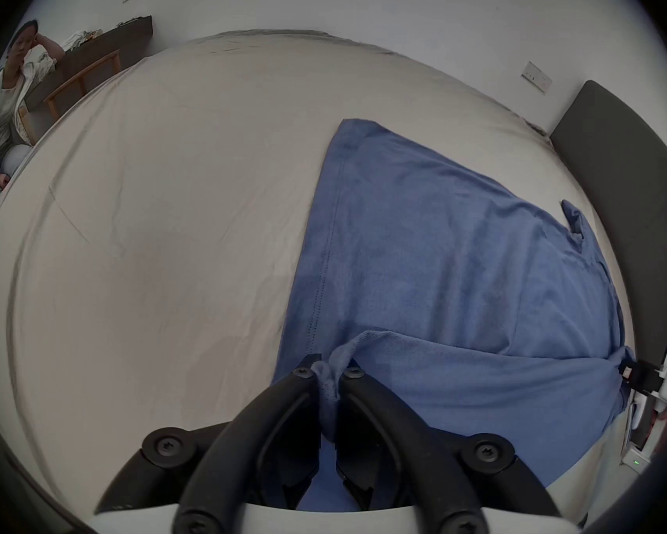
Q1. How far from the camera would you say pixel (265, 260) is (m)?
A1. about 0.143 m

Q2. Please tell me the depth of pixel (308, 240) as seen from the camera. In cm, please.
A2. about 15.6 cm

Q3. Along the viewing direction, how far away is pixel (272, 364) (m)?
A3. about 0.119 m

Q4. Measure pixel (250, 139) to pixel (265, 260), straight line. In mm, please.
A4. about 141 mm

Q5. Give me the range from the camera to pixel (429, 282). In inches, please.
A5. about 6.7 in

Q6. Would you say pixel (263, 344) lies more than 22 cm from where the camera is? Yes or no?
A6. no

